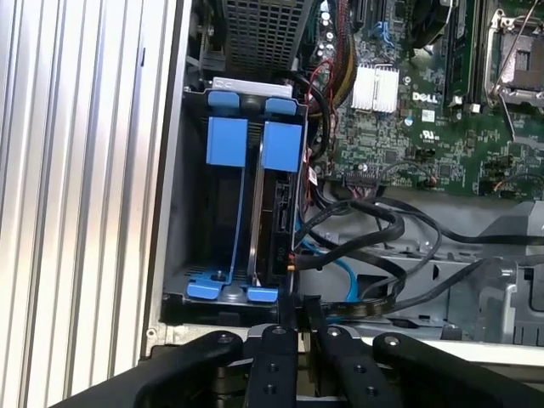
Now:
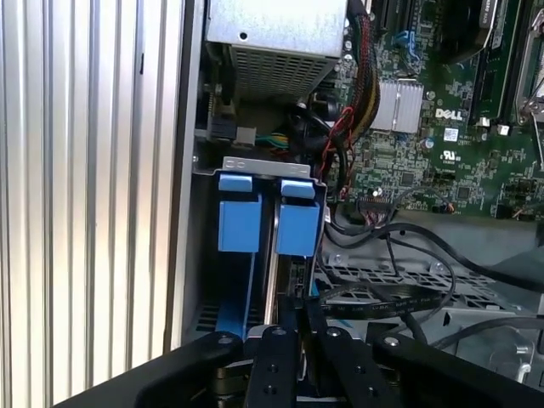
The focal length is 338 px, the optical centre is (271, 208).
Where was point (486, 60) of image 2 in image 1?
[453, 49]
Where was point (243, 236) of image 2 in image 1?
[230, 152]
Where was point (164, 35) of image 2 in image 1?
[165, 29]
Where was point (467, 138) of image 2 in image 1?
[443, 119]
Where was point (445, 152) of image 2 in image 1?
[424, 132]
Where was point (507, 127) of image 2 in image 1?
[478, 106]
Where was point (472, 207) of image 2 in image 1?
[454, 184]
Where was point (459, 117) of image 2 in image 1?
[434, 100]
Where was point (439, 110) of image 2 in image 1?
[415, 94]
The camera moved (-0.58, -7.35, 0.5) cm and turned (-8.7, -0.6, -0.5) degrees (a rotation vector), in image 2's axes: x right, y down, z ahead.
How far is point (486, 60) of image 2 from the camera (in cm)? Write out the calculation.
Same point in image 1: (453, 49)
Lens distortion: small
Without the rotation = (453, 49) rotated by (8.7, 0.6, 0.5) degrees = (476, -18)
Shift in y = -18 - 60 = -78 px
Pixels from centre = -18 - 208 = -226 px
Depth = (focal length * move down - pixels from centre * move ahead) / shift = (338 * (-7.35) - (-226) * 0.5) / (-78) = (-2484.3 - (-113)) / (-78) = -2371.3 / (-78) = 30.4 cm
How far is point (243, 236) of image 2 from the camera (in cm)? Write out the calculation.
Same point in image 1: (230, 152)
Lens distortion: small
Without the rotation = (230, 152) rotated by (8.7, 0.6, 0.5) degrees = (233, 97)
Shift in y = 97 - 236 = -139 px
Pixels from centre = 97 - 208 = -111 px
Depth = (focal length * move down - pixels from centre * move ahead) / shift = (338 * (-7.35) - (-111) * 0.5) / (-139) = (-2484.3 - (-55.5)) / (-139) = -2428.8 / (-139) = 17.5 cm
